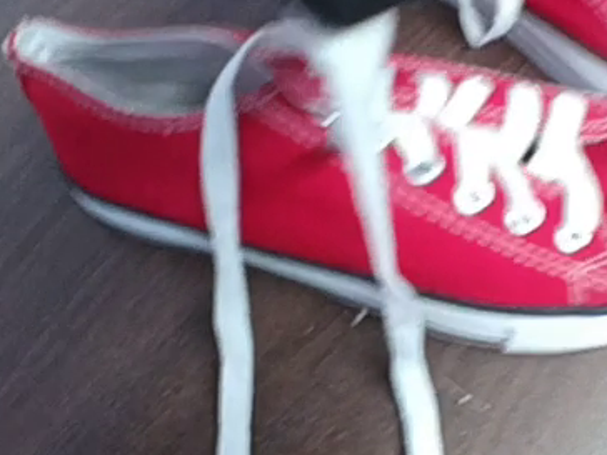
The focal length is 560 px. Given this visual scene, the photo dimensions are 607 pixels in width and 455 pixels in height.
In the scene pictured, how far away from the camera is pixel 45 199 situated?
8.74 inches

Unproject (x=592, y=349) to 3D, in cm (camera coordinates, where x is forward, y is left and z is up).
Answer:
(17.4, -10.0, -4.1)

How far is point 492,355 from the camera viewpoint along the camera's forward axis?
17.7cm

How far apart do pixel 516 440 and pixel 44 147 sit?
0.22 metres

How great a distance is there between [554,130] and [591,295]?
0.163ft

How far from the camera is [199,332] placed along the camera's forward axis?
19.2 cm

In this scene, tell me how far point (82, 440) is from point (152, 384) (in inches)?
1.36

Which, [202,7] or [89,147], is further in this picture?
[202,7]

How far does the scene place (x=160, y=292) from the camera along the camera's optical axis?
0.20m

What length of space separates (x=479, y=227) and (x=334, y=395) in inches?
2.91

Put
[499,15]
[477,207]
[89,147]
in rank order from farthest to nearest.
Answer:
[499,15] → [89,147] → [477,207]

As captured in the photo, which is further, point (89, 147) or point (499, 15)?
point (499, 15)

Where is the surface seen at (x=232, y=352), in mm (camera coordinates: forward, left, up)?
(188, 24, -42)

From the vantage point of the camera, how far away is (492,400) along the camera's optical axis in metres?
0.17

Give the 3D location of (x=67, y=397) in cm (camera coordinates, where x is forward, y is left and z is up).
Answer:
(18.8, 8.7, -6.1)

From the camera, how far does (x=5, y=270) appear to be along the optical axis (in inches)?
8.31

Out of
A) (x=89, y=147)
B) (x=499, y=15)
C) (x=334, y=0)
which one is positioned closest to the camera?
(x=334, y=0)

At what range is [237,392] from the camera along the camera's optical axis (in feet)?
0.60

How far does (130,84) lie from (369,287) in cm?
10.8

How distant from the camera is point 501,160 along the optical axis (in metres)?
0.15

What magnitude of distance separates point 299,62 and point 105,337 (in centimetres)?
11.9

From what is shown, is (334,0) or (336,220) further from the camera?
(336,220)

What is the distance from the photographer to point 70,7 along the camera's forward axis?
26.9 cm
